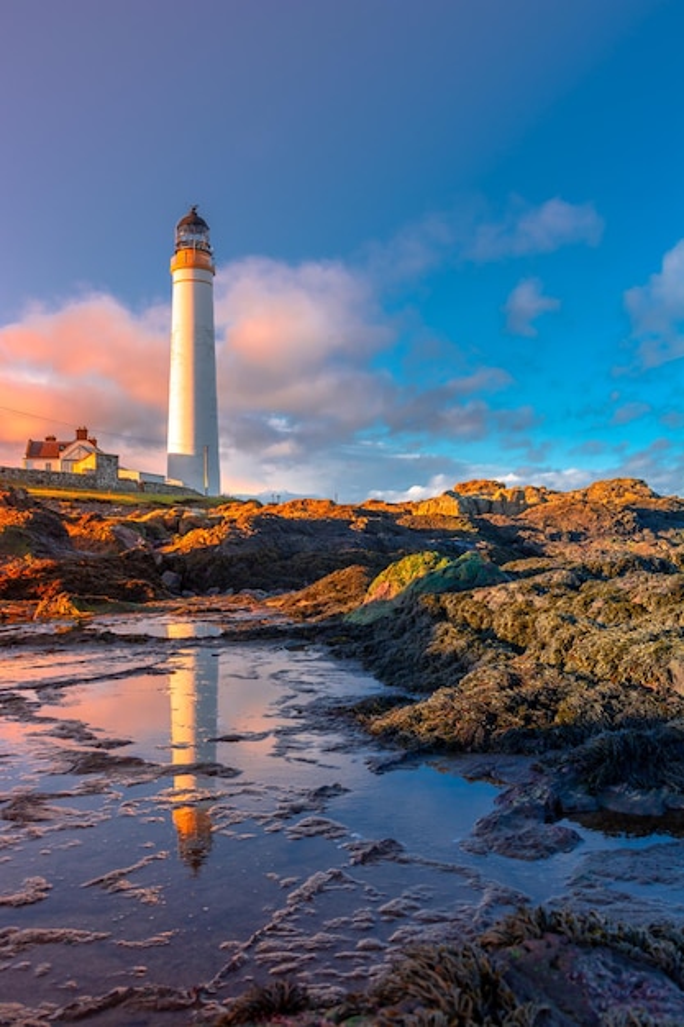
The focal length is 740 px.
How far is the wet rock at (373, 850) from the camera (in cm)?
402.3
